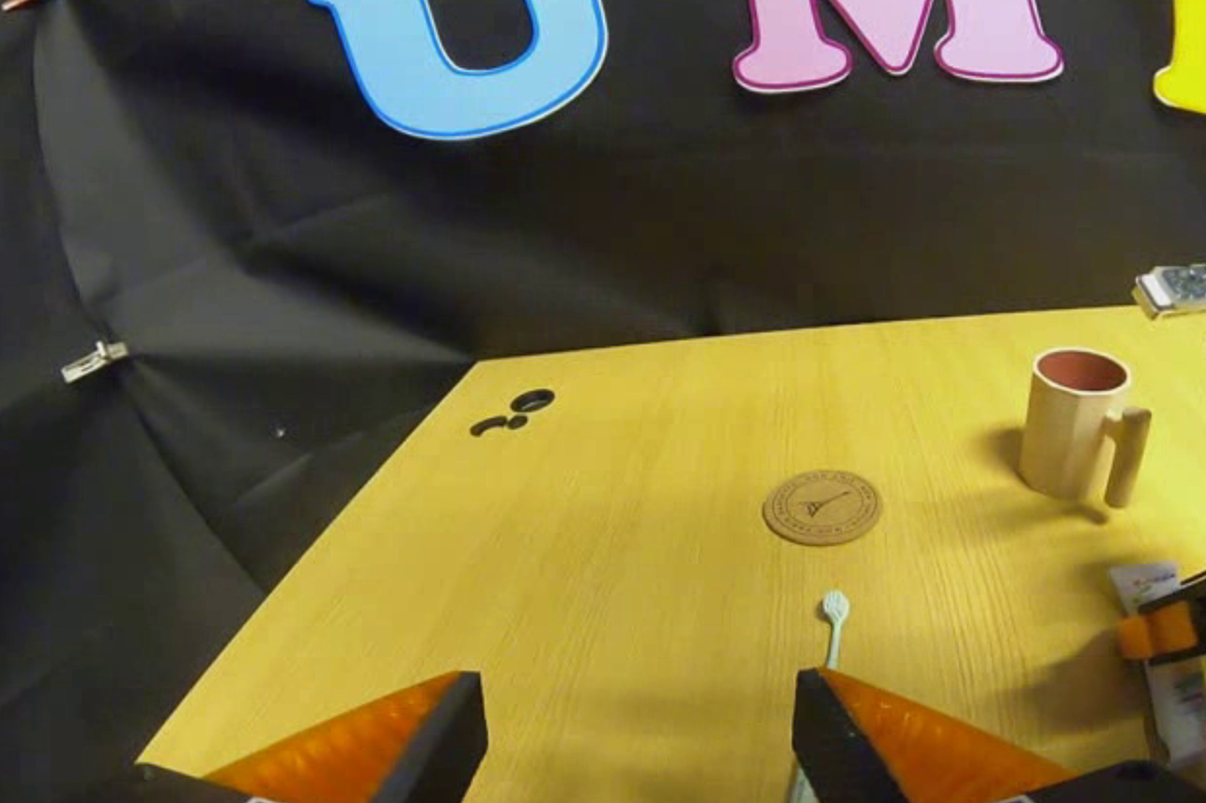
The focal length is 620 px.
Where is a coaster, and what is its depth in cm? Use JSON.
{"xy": [821, 506], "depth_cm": 45.6}
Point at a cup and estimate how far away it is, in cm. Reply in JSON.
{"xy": [1082, 422], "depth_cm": 35.6}
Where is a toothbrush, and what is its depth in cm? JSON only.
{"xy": [835, 615], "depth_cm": 35.4}
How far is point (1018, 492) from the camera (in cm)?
41.1
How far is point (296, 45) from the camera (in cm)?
50.1
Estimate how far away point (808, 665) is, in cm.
33.1
